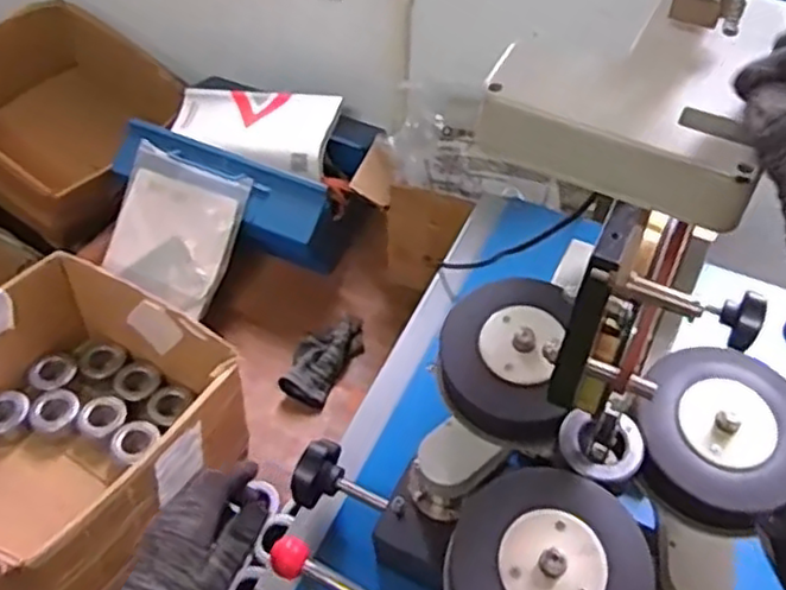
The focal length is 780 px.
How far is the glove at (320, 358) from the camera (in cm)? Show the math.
Opposite edges: (352, 317), (292, 401)
True span: about 15.1 cm
Apparent span = sqrt((352 - 292)^2 + (401 - 317)^2) = 103 px
Depth = focal length * true span / apparent span = 780 * 15.1 / 103 = 114.3 cm
